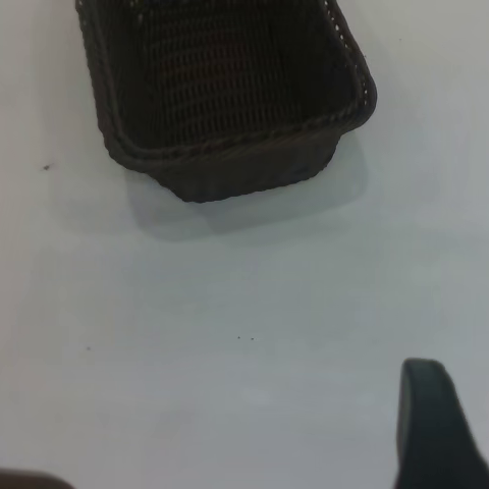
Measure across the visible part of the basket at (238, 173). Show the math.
True size: about 19.9 cm
Edge pixels: (95, 101), (376, 101)
Size in pixels = 376 - 95 = 281 px
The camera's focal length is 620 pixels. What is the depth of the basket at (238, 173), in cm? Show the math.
Distance = focal length * true size / size in pixels = 620 * 19.9 / 281 = 43.9 cm
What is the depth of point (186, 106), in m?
0.564
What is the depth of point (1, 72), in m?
0.591
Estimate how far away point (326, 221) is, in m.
0.513
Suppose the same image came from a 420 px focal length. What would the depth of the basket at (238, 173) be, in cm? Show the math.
Distance = focal length * true size / size in pixels = 420 * 19.9 / 281 = 29.7 cm
